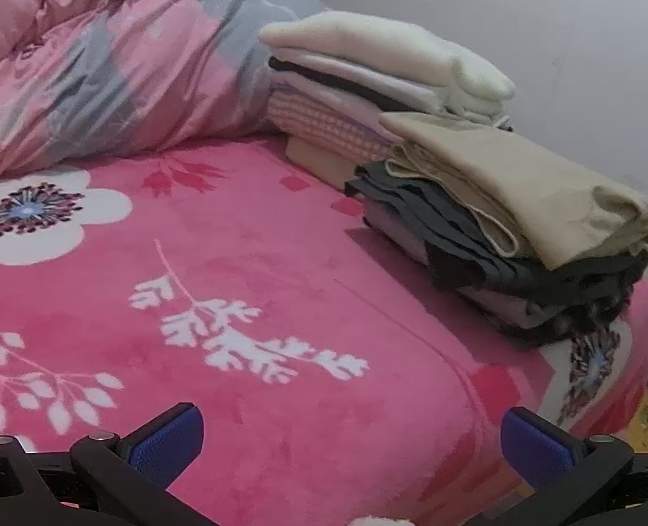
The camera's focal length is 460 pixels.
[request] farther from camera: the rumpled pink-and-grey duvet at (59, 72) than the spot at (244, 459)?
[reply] Yes.
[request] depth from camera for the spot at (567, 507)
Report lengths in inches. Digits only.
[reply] 2.5
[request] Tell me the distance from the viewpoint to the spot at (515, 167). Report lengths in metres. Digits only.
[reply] 0.350
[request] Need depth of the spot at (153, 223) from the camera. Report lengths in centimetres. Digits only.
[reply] 44.8
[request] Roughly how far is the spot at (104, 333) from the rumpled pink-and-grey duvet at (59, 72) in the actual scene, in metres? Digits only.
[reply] 0.423
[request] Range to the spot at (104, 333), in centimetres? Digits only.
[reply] 29.3
